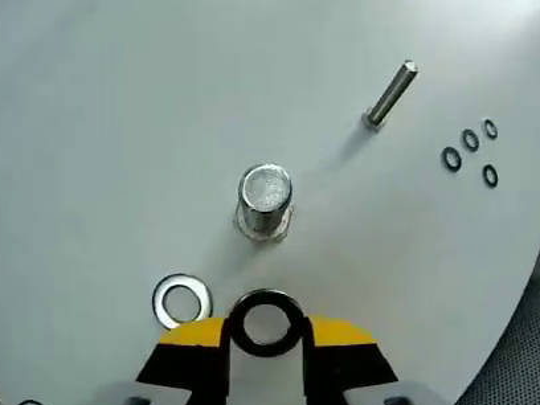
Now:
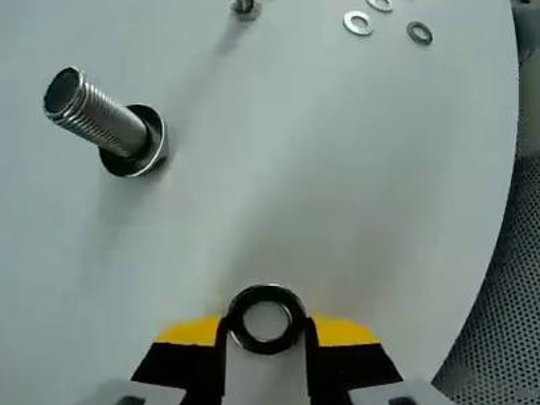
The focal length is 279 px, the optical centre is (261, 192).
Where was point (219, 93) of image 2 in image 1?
[339, 192]
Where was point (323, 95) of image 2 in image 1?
[414, 218]
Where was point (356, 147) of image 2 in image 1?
[425, 264]
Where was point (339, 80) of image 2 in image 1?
[427, 207]
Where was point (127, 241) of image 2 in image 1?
[229, 295]
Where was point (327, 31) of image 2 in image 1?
[428, 158]
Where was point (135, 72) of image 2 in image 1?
[268, 142]
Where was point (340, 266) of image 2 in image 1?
[389, 349]
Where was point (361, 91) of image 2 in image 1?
[440, 220]
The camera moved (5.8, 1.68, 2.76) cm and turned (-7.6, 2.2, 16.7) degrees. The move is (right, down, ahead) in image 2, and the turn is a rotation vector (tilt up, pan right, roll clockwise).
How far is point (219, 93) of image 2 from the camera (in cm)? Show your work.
Match in image 1: (339, 192)
Lens distortion: too large to triangulate
Depth by eye ≈ 13.6 cm
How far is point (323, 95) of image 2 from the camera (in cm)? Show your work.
Match in image 1: (414, 218)
Lens distortion: too large to triangulate
Depth by eye ≈ 13.5 cm
